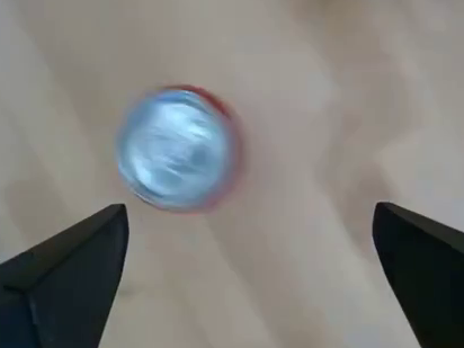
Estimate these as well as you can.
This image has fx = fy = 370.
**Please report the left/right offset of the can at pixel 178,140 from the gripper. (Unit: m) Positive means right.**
-0.027

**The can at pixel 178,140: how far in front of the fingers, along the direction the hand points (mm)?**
64

